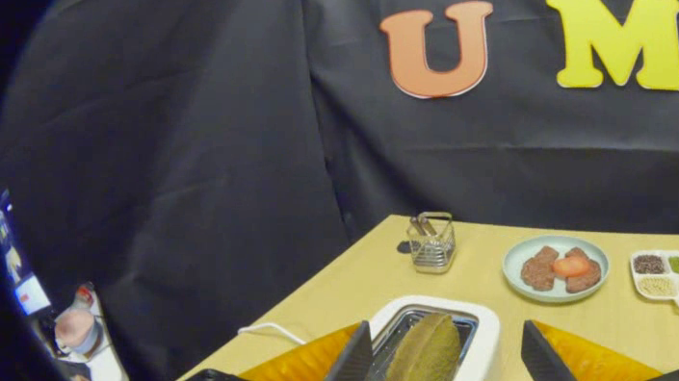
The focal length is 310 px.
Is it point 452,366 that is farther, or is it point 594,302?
point 594,302

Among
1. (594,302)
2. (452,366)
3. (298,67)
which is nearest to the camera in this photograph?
(452,366)

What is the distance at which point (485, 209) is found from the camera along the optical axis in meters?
0.788

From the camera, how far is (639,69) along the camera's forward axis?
415 mm

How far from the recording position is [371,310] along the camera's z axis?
0.498 m

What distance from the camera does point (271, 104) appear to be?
842 mm

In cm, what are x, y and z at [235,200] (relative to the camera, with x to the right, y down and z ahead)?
(-28.8, 3.0, 80.7)

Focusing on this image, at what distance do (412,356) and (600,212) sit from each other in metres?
0.753

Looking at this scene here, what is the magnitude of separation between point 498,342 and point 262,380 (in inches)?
7.93

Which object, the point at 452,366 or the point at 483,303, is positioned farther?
the point at 483,303

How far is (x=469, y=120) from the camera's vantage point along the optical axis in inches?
29.29

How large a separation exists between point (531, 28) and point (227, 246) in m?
1.017

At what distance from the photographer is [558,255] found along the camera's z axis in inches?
18.68

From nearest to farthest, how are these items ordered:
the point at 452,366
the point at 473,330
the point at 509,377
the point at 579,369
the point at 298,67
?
1. the point at 579,369
2. the point at 452,366
3. the point at 473,330
4. the point at 509,377
5. the point at 298,67

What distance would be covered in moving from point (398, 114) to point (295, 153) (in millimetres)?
326

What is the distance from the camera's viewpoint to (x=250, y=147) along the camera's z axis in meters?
0.822

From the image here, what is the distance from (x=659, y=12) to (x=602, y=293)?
79.1 centimetres

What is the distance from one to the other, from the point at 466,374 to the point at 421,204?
0.759 meters

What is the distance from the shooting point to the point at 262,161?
2.789ft

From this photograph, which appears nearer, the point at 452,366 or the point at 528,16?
the point at 452,366

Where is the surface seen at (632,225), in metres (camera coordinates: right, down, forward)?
(0.739, 0.113, 0.532)

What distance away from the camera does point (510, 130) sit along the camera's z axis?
68.3 centimetres

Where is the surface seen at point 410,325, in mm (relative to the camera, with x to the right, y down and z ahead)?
(57, 146, 262)
